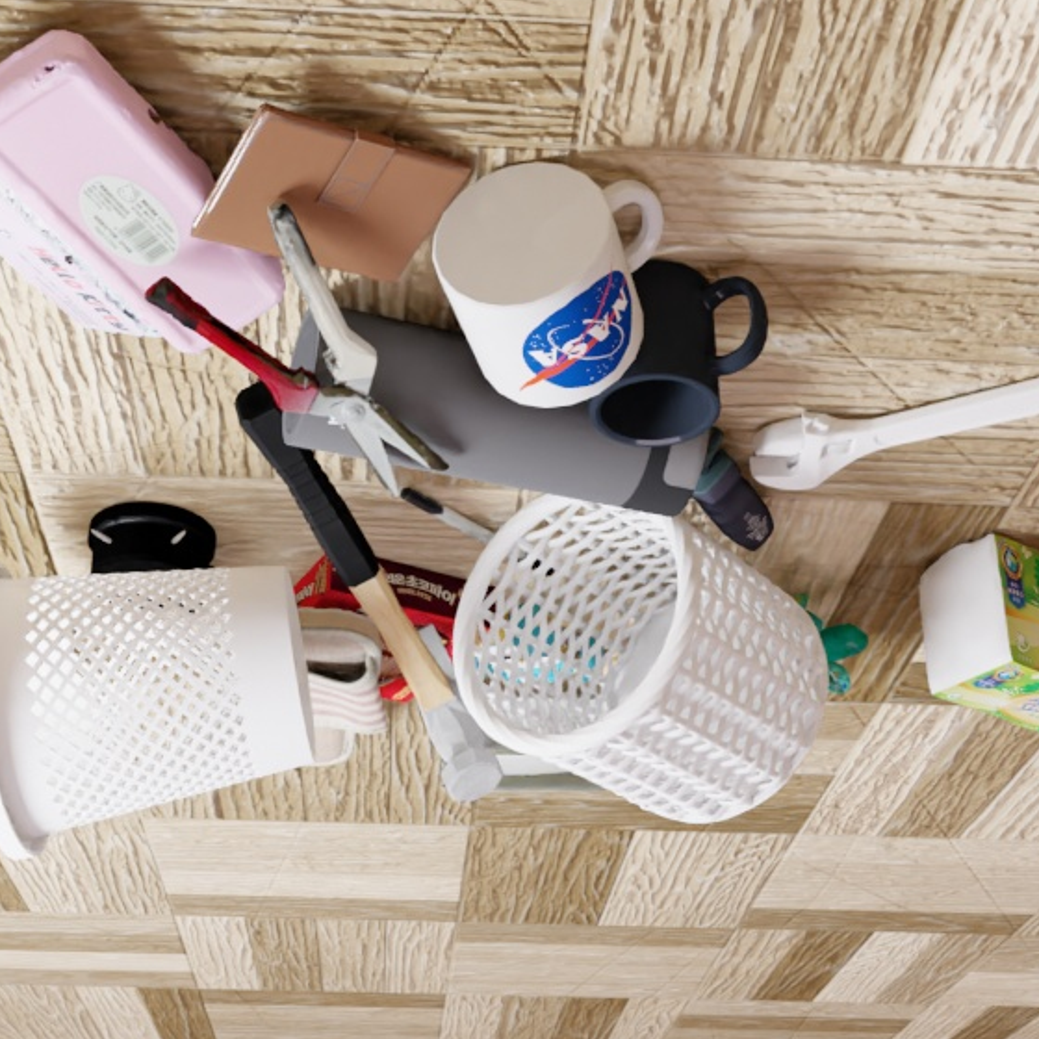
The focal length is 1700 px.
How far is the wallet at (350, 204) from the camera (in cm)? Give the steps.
Edge pixels: (224, 167), (435, 227)
Actual size across the view ≈ 11.0 cm
Size in pixels = √((435 - 224)² + (227 - 167)²) = 219 px
Depth = focal length × actual size / size in pixels = 1700 × 11.0 / 219 = 85.4 cm
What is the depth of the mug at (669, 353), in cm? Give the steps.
Edge pixels: (689, 265), (628, 443)
Actual size across the view ≈ 10.3 cm
Size in pixels = √((689 - 628)² + (443 - 265)²) = 188 px
Depth = focal length × actual size / size in pixels = 1700 × 10.3 / 188 = 93.1 cm
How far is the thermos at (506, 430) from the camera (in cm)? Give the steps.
Edge pixels: (281, 416), (689, 497)
Actual size across the view ≈ 24.2 cm
Size in pixels = √((689 - 281)² + (497 - 416)²) = 416 px
Depth = focal length × actual size / size in pixels = 1700 × 24.2 / 416 = 98.9 cm
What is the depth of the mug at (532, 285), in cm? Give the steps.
Edge pixels: (546, 162), (546, 409)
Actual size across the view ≈ 12.7 cm
Size in pixels = 409 - 162 = 247 px
Depth = focal length × actual size / size in pixels = 1700 × 12.7 / 247 = 87.4 cm
